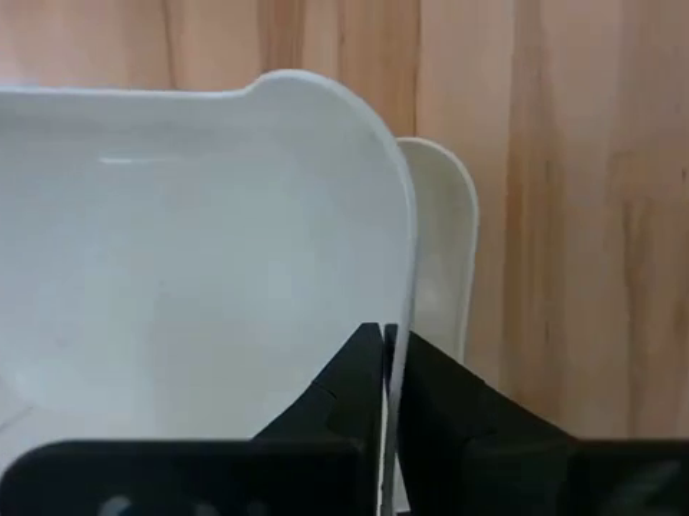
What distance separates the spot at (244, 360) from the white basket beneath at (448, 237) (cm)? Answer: 12.8 cm
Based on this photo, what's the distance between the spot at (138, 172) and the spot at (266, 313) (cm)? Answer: 9.4 cm
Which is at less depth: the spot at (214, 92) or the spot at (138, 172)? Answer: the spot at (138, 172)
